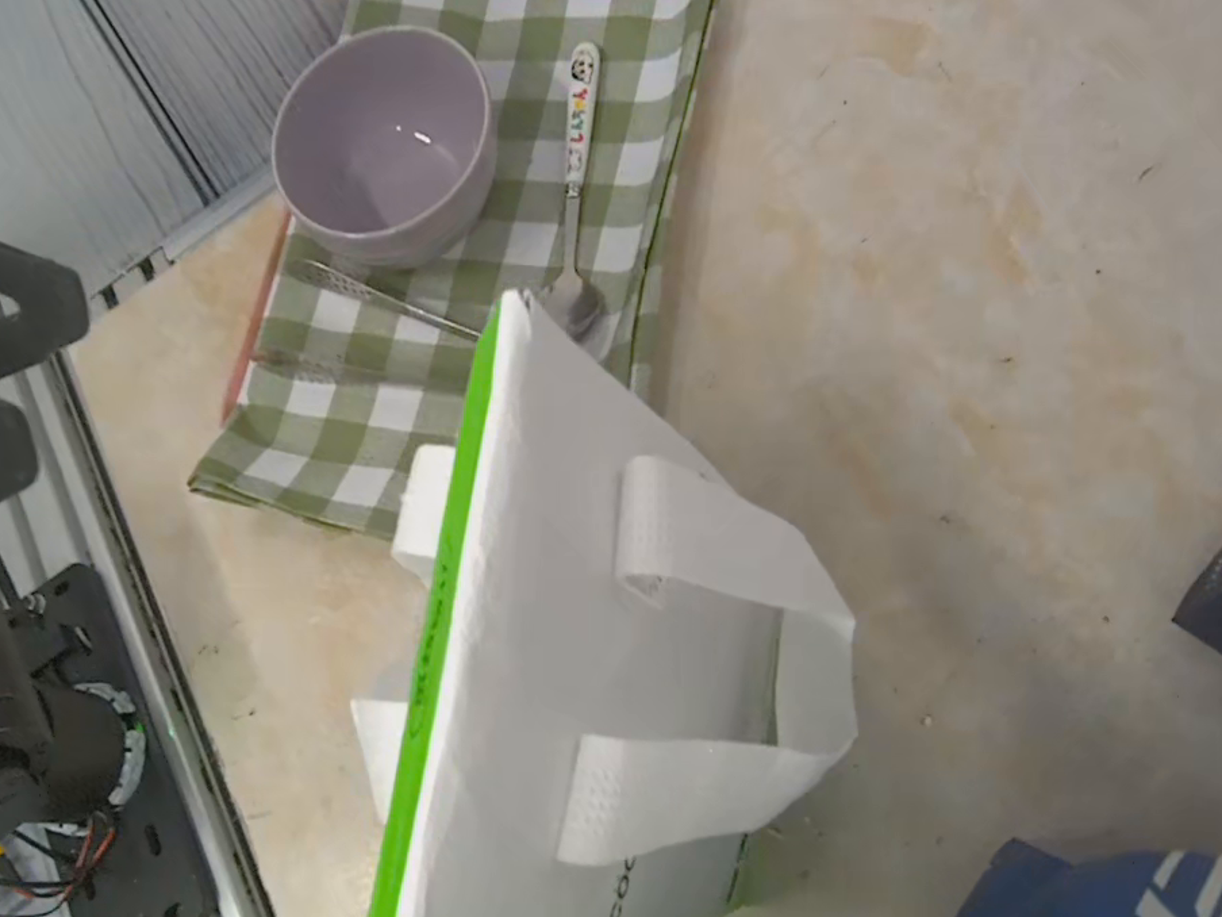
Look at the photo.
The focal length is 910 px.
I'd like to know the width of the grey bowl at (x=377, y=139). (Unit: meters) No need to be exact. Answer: About 0.11 m.
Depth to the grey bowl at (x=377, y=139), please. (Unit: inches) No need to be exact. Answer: About 19 in.
